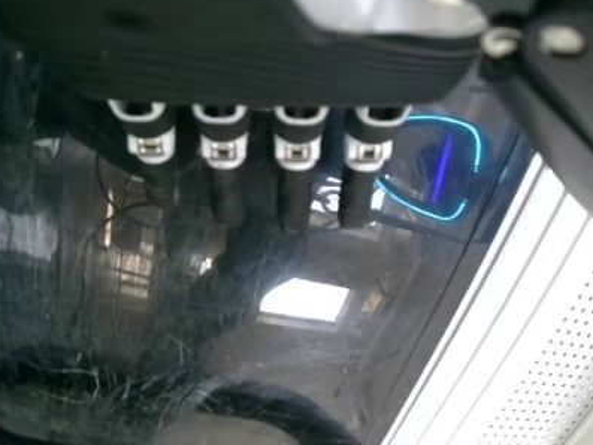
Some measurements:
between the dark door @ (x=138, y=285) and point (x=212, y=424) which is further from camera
point (x=212, y=424)
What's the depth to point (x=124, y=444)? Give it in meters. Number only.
0.289
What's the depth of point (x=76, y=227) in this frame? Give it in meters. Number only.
0.228
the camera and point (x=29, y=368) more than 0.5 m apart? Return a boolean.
false
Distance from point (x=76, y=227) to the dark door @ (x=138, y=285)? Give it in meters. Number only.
0.038
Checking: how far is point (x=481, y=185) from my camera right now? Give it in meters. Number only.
0.240
